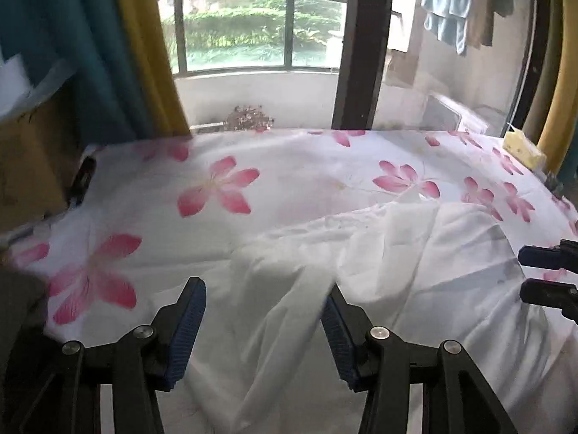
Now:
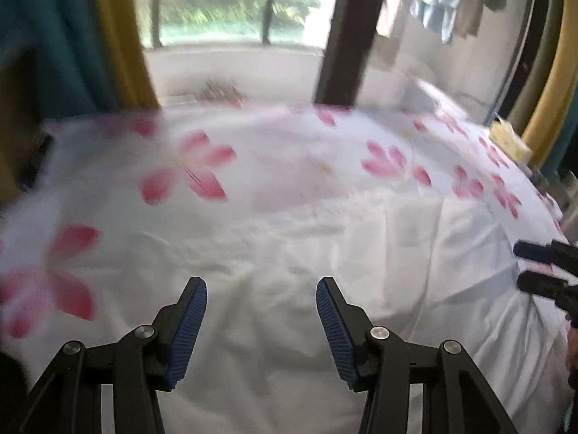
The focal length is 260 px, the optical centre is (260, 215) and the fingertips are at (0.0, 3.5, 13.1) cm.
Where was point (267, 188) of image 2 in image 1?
[287, 203]
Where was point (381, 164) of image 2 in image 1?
[391, 179]
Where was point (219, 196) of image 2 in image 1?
[245, 210]
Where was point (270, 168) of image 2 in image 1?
[290, 186]
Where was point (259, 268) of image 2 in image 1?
[274, 268]
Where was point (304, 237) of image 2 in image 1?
[316, 242]
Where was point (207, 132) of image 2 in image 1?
[234, 156]
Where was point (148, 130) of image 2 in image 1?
[181, 154]
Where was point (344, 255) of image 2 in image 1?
[349, 256]
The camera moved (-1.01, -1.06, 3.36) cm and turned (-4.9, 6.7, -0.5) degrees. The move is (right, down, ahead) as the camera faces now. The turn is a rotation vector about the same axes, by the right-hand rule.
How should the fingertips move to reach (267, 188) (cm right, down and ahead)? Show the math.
In image 1: (287, 203)
Lens distortion: too large to triangulate
Estimated depth: about 23.1 cm
Right of the camera = (x - centre x) * depth / focal length = (267 - 260) * 23.1 / 260 = 0.6 cm
Down from the camera = (y - centre y) * depth / focal length = (188 - 215) * 23.1 / 260 = -2.4 cm
From the fingertips = (right, down, depth) - fingertips = (0.6, -2.4, 23.1) - (0.0, 3.5, 13.1) = (0.6, -5.9, 10.0) cm
Between the fingers? no
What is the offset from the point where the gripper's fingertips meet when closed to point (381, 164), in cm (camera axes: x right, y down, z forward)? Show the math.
In image 1: (391, 179)
Lens distortion: too large to triangulate
Estimated depth: about 28.5 cm
Right of the camera: about 14.5 cm
Down from the camera: about -6.0 cm
From the fingertips = (right, down, depth) - fingertips = (14.5, -6.0, 28.5) - (0.0, 3.5, 13.1) = (14.5, -9.5, 15.4) cm
Between the fingers? no
